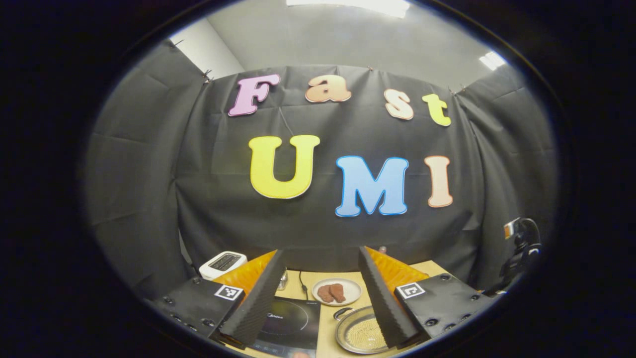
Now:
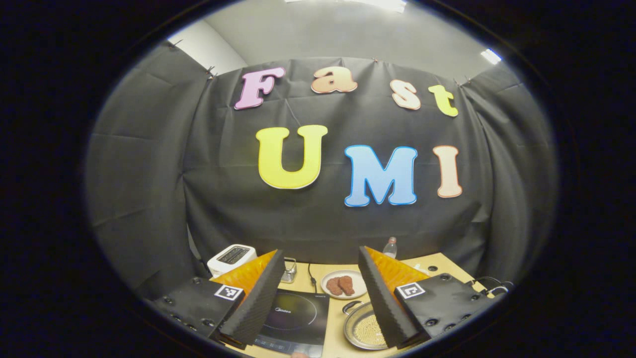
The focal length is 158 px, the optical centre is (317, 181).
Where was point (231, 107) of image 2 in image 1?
[225, 113]
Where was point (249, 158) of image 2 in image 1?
[242, 166]
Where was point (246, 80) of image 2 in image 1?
[241, 86]
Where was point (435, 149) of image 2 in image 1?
[427, 159]
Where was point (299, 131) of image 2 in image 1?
[291, 141]
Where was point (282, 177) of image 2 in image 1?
[274, 186]
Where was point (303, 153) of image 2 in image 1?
[295, 163]
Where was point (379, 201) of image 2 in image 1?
[370, 211]
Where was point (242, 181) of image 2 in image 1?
[234, 189]
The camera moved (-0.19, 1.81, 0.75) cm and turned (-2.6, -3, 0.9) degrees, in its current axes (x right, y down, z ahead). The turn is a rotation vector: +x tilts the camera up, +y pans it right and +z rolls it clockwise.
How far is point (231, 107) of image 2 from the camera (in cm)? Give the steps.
Same point in image 1: (225, 113)
Lens distortion: too large to triangulate
Depth ≈ 78.5 cm
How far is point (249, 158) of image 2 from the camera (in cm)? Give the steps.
Same point in image 1: (242, 166)
Lens distortion: too large to triangulate
Depth ≈ 73.5 cm
